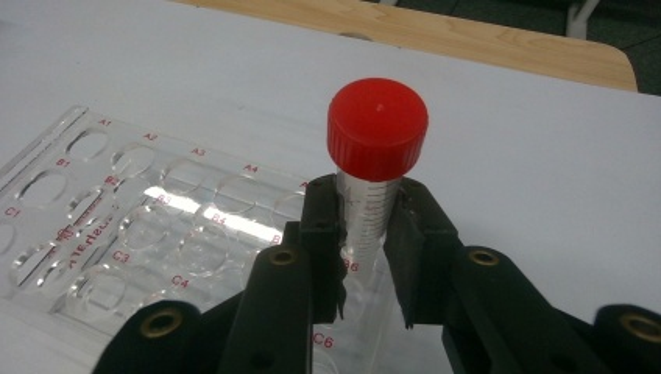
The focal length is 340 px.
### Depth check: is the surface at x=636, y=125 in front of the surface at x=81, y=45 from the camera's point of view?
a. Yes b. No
a.

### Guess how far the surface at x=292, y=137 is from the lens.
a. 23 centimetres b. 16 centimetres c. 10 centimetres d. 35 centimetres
a.

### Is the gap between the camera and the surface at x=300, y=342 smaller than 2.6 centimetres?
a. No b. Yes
a.

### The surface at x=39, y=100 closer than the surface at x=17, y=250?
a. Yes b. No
b.

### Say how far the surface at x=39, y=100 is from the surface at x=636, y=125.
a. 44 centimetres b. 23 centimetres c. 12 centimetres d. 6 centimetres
a.

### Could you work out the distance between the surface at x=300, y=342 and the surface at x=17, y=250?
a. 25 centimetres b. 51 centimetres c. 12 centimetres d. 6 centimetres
c.

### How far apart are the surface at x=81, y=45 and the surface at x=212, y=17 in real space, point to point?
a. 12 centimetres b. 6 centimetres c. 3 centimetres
a.

